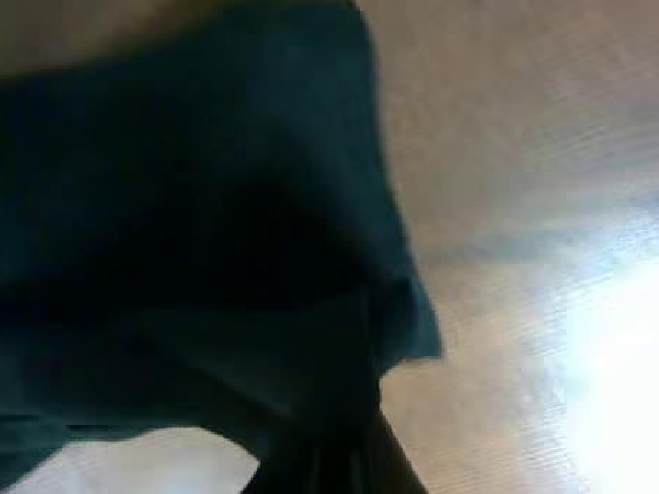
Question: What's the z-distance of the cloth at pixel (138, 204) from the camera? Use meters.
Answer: It's about 0.186 meters away.

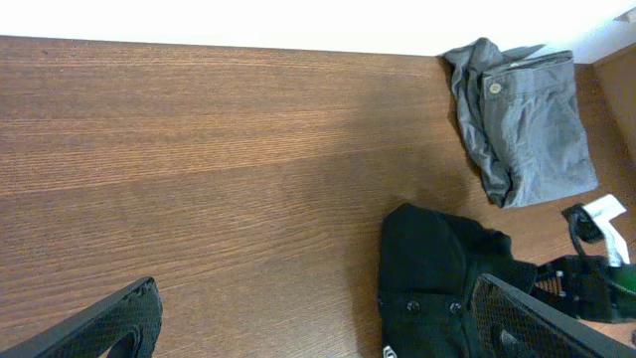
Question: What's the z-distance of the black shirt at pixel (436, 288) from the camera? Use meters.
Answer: It's about 0.358 meters away.

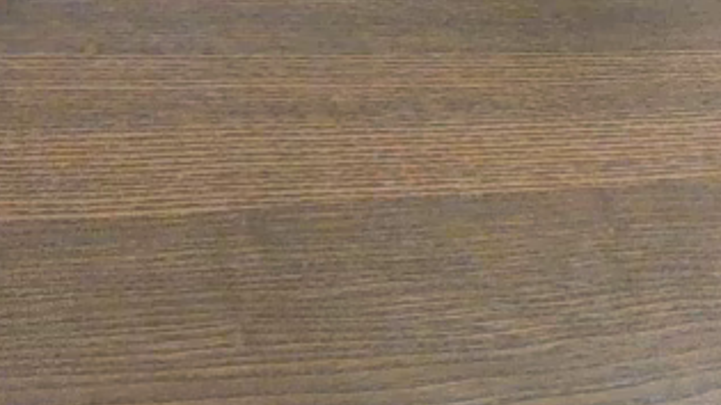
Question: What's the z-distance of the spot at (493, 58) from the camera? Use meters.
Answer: It's about 0.321 meters away.

